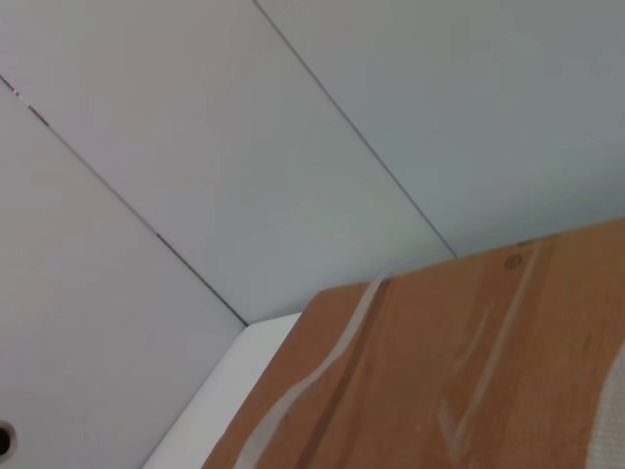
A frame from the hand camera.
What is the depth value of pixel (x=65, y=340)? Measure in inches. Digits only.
34.7
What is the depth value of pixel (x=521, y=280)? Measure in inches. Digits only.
12.8
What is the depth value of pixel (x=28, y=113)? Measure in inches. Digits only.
35.9
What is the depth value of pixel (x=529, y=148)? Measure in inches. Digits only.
22.1
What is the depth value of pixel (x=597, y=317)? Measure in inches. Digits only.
10.5
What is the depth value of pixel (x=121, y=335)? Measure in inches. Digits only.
36.9
